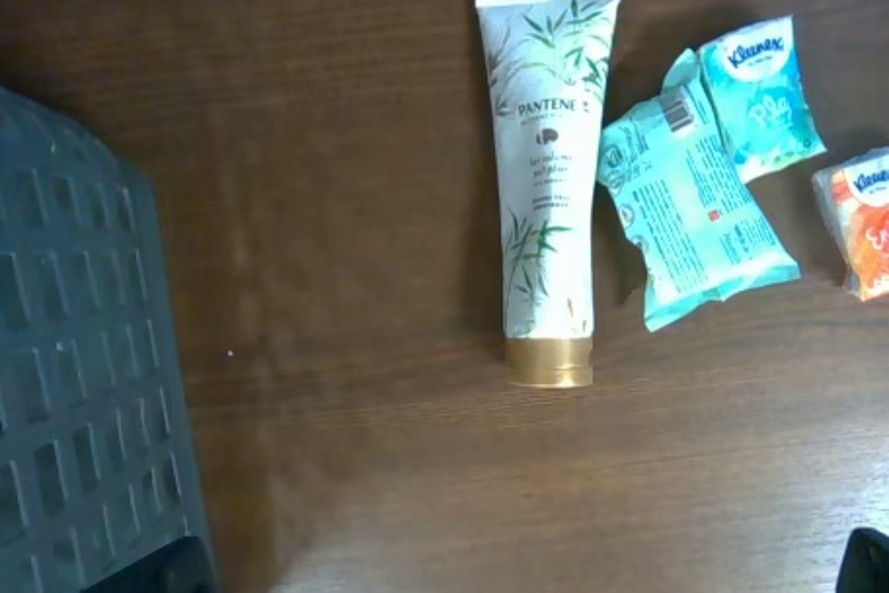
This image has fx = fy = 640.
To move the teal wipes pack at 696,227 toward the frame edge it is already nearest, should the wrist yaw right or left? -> left
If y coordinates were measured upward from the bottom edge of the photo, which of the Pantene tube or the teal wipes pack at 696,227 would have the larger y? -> the Pantene tube
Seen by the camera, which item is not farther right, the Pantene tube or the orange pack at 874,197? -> the Pantene tube
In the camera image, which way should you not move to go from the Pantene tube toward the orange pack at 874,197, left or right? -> left
